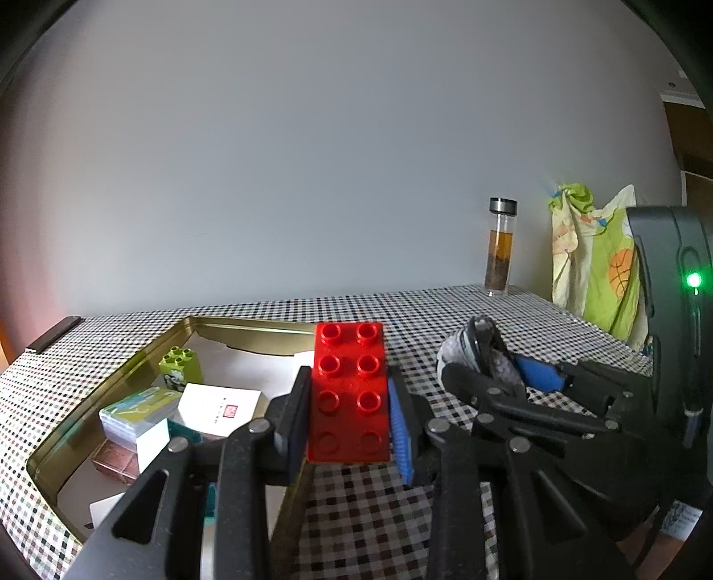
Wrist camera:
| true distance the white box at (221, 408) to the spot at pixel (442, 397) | 0.204 meters |
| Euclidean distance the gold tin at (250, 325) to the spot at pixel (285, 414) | 0.240 meters |
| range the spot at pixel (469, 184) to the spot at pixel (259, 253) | 0.464 meters |
